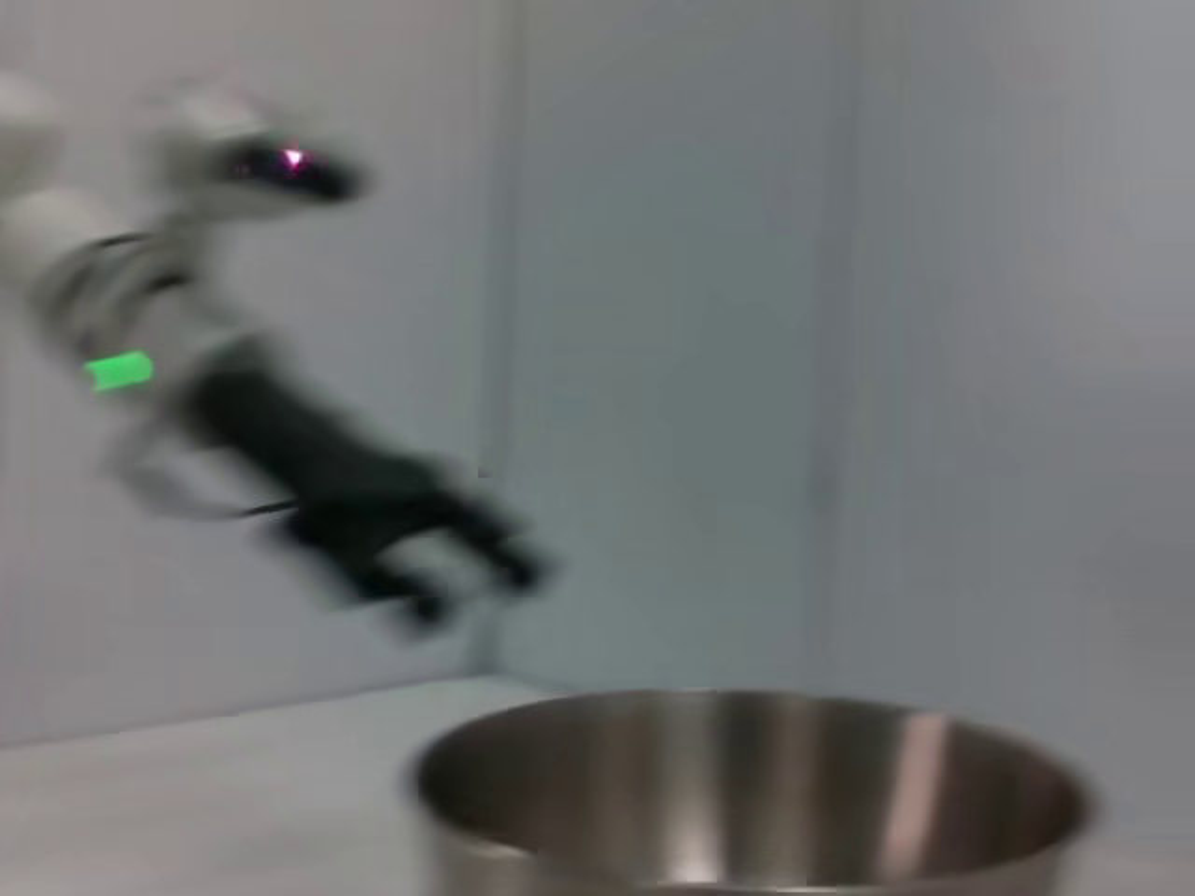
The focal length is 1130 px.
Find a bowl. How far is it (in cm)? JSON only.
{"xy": [747, 786], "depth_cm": 45.5}
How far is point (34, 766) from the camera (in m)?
0.70
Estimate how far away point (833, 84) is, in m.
0.71
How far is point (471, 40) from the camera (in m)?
0.96
